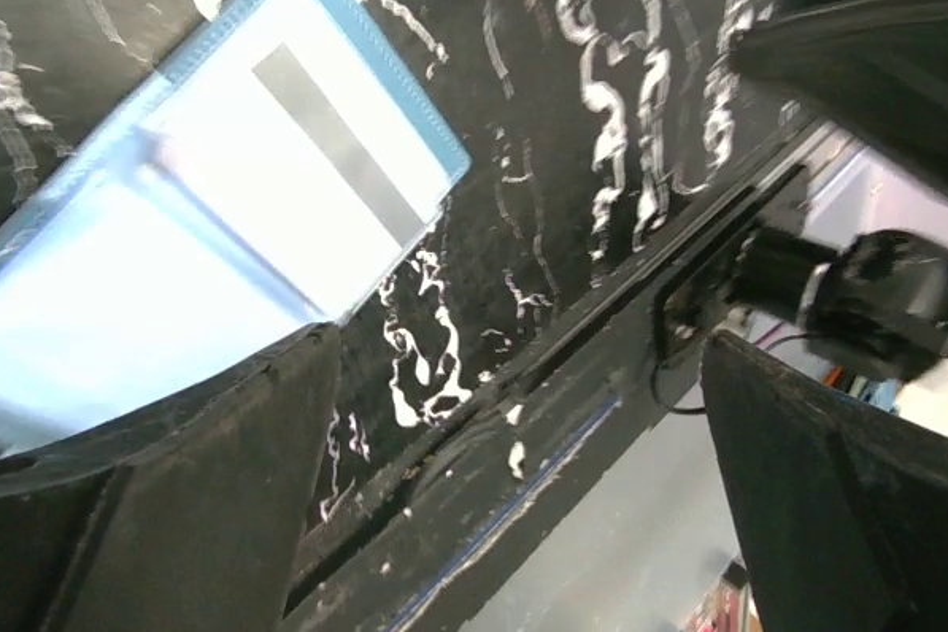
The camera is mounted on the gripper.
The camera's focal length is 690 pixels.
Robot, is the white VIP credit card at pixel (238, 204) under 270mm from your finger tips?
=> yep
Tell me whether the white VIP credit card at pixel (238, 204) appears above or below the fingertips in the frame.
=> above
